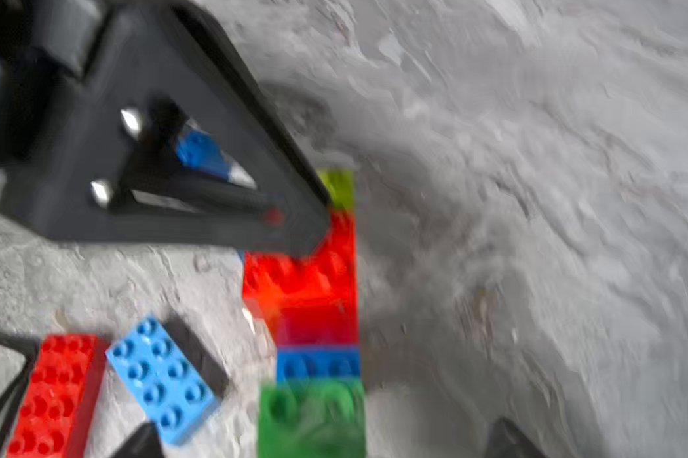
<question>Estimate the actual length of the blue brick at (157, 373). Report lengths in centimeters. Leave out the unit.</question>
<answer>6.4</answer>
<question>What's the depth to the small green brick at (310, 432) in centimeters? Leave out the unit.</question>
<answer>13.0</answer>
